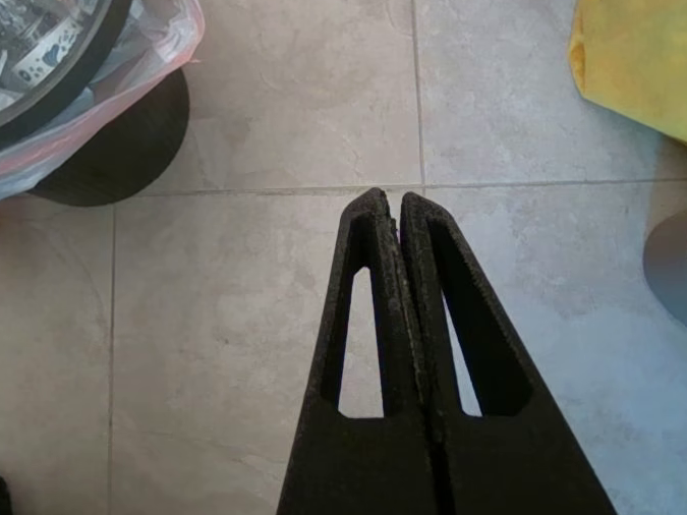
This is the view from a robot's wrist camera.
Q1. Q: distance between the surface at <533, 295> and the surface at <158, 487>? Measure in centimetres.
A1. Approximately 39.6 centimetres.

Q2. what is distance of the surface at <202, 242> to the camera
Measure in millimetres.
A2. Looks like 635 millimetres.

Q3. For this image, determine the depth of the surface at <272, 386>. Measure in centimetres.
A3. 61.9 centimetres.

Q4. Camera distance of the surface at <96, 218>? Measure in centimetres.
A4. 63.6 centimetres or so.

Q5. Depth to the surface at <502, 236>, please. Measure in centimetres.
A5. I'd say 63.2 centimetres.

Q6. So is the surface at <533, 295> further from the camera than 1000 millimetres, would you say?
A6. no

